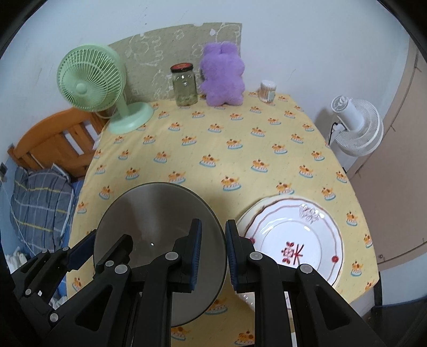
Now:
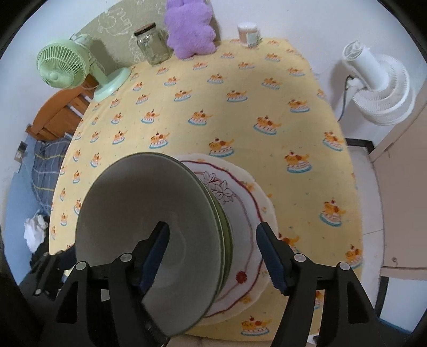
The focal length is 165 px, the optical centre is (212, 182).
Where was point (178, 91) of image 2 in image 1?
[228, 139]
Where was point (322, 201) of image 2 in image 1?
[345, 213]
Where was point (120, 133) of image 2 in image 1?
[175, 174]
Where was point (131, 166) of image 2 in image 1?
moved
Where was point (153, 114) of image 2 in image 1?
[211, 158]
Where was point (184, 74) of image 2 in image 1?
[224, 123]
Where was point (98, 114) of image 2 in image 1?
[126, 149]
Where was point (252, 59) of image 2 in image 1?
[275, 115]
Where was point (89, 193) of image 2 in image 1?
moved
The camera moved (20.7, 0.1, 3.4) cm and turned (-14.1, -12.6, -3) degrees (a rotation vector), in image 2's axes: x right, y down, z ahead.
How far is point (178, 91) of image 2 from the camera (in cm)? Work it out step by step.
Match in image 1: (228, 139)
Lens distortion: too large to triangulate
Depth ≈ 31.7 cm
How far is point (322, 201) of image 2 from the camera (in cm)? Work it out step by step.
Match in image 1: (345, 213)
Lens distortion: too large to triangulate
Depth ≈ 18.5 cm
